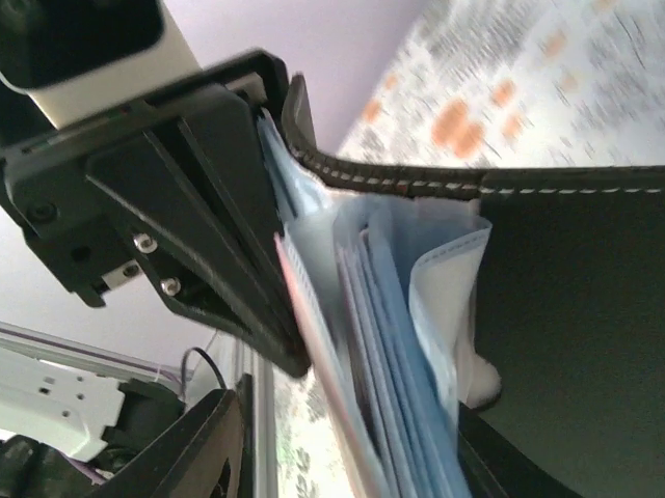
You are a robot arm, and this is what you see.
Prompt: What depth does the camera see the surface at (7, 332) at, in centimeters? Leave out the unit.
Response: 72.1

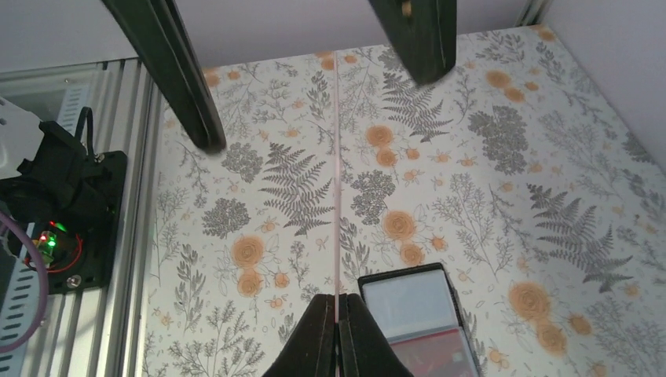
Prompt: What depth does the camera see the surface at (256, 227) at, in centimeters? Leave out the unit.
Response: 43.9

